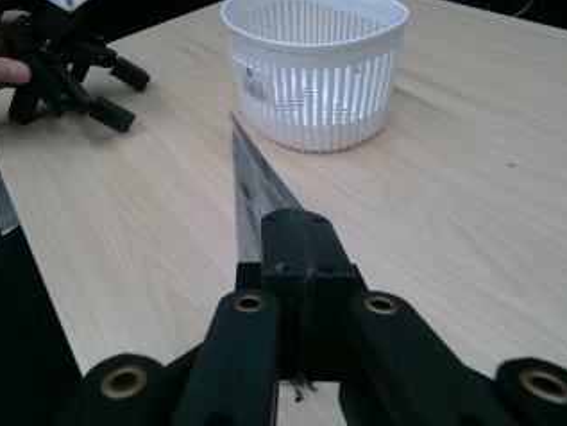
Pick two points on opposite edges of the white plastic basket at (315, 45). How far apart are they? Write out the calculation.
Real size ≈ 12.9 cm
Edges: (235, 74), (394, 74)
Apparent size = 394 − 235 = 159 px
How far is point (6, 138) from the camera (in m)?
0.417
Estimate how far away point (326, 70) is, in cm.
28.1
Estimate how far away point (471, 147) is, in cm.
32.7
